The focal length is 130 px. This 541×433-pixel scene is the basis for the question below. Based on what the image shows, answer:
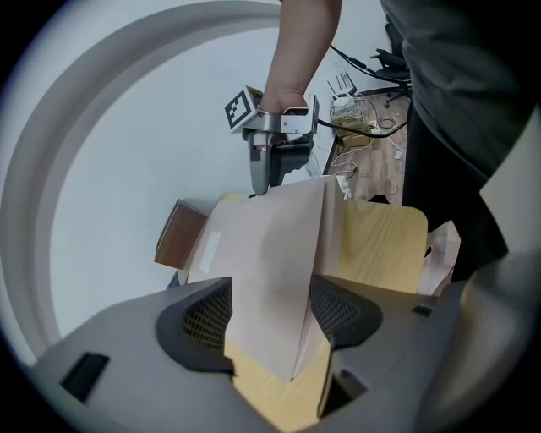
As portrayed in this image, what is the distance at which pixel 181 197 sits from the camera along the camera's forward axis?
1.394ft

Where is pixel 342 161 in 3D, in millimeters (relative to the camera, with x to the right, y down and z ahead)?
(805, -617, 1273)

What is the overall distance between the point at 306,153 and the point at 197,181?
425mm

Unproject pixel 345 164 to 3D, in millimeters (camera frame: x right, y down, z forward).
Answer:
(809, -570, 1232)

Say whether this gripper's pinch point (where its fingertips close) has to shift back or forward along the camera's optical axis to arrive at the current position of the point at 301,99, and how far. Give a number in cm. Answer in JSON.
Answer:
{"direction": "forward", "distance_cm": 7.2}

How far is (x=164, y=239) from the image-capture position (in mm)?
304

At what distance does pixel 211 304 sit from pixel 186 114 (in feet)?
2.046

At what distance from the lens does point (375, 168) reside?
3.152 feet

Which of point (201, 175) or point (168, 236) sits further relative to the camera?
point (201, 175)

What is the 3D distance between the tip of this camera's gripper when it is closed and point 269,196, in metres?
0.142

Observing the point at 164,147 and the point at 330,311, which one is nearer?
the point at 330,311

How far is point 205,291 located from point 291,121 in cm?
24.7

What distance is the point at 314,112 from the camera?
17.2cm

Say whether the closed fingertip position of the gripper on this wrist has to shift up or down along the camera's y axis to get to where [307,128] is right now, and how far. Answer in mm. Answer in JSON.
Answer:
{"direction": "up", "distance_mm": 197}

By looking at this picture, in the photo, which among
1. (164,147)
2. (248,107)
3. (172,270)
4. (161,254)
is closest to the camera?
(248,107)

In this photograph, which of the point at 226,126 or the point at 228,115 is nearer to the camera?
the point at 228,115

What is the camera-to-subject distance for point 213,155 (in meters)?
0.478

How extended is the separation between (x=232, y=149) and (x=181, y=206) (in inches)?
14.00

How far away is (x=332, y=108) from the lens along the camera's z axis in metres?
1.268

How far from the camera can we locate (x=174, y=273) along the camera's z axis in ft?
1.407

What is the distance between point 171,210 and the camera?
40.6 centimetres

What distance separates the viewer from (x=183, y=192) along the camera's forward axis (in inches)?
16.85

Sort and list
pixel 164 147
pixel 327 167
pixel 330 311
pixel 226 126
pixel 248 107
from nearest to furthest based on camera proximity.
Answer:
1. pixel 330 311
2. pixel 248 107
3. pixel 164 147
4. pixel 226 126
5. pixel 327 167

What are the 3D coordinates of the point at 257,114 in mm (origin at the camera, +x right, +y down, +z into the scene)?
(-24, -171, 181)

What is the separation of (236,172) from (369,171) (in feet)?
3.916

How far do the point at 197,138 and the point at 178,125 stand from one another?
0.294 feet

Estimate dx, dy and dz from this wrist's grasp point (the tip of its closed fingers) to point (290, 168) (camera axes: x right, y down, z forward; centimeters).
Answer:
(3.1, -15.3, 14.6)
